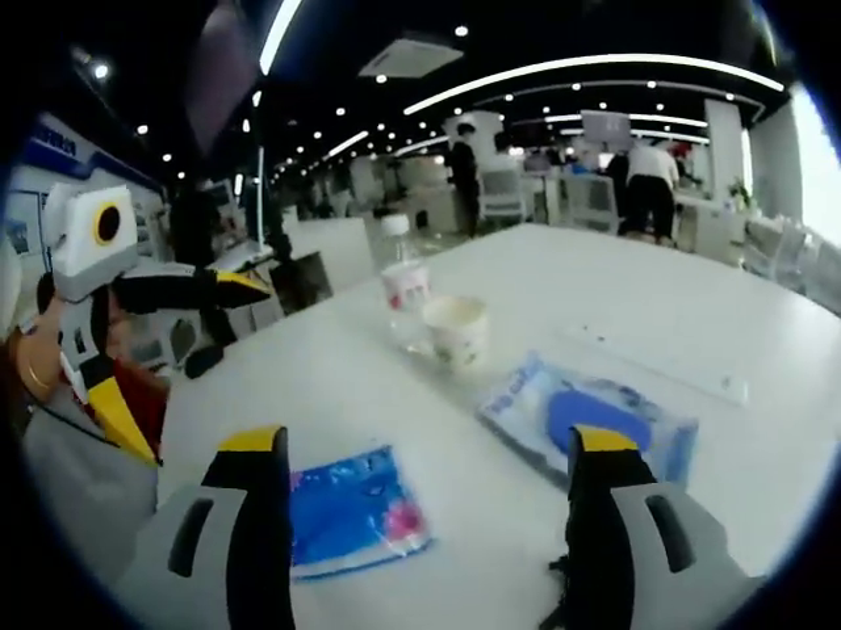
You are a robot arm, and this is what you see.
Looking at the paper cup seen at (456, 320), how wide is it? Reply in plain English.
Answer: I'd say 6.0 cm.
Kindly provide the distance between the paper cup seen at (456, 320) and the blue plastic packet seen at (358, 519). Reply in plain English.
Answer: Close to 21.5 cm.
